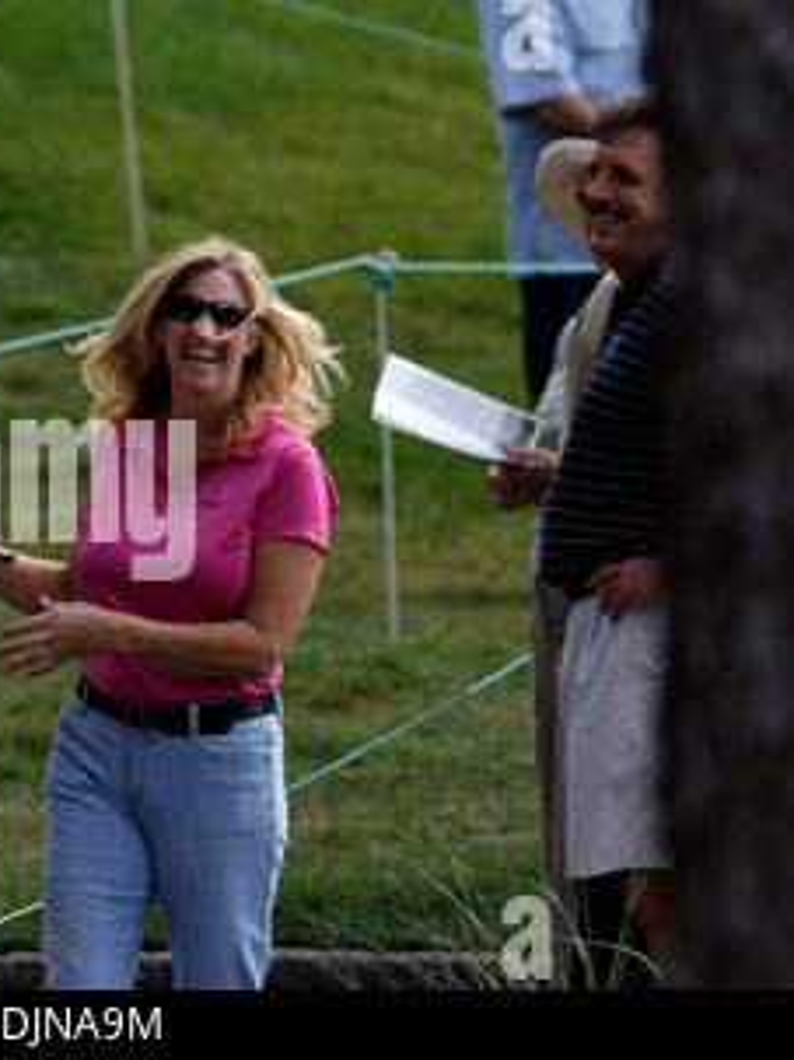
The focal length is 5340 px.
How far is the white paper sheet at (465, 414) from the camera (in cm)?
1062.5
